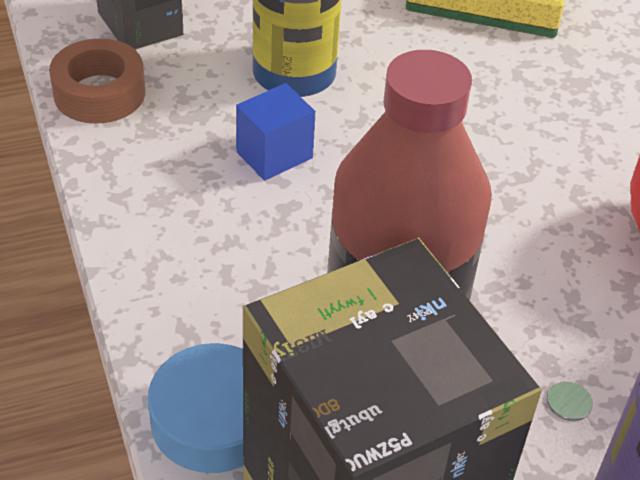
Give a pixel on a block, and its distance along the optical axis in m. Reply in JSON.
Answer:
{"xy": [275, 131], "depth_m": 0.599}

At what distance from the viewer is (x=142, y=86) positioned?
0.65 metres

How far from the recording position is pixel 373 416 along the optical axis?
1.200 ft

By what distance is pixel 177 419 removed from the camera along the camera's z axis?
49.1cm

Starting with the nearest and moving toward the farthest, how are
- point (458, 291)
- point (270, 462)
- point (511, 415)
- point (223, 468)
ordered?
point (511, 415) < point (458, 291) < point (270, 462) < point (223, 468)

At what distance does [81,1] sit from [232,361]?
1.014ft

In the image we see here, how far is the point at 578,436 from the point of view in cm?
51.9

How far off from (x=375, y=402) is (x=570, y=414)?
0.18 m

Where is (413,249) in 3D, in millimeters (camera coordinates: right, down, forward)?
(33, 3, 415)

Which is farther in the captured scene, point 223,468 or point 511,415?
point 223,468

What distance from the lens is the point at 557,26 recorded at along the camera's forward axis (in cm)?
70.9

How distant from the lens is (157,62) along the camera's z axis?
683 mm

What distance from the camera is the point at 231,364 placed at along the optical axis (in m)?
0.51

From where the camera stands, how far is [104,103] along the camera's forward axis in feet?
2.08

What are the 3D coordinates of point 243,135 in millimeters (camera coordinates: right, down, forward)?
(-41, -55, 617)

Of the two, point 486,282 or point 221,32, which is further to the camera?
point 221,32

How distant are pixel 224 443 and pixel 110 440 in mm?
959

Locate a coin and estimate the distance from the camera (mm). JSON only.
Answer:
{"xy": [569, 401], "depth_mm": 529}

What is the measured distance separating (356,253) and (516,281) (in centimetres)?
16.4
